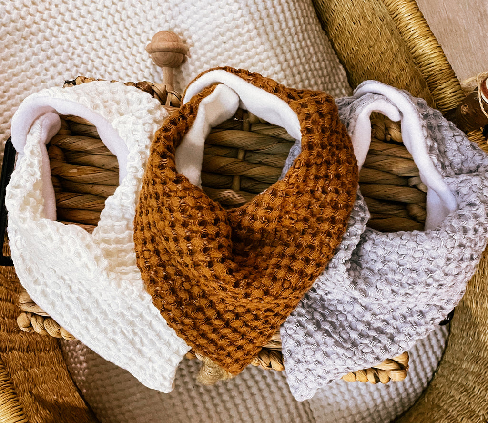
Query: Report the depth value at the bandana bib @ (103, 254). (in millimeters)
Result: 373 mm
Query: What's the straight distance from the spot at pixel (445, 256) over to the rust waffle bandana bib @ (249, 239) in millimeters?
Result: 136 mm
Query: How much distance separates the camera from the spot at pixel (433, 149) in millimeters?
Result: 392 mm
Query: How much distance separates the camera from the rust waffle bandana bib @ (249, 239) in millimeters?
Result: 364 mm
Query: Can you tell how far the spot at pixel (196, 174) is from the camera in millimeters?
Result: 387 mm
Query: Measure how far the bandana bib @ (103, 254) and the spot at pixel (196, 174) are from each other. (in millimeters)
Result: 89 mm
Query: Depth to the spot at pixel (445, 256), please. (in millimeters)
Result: 359 mm
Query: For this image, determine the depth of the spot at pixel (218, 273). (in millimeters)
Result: 340 mm
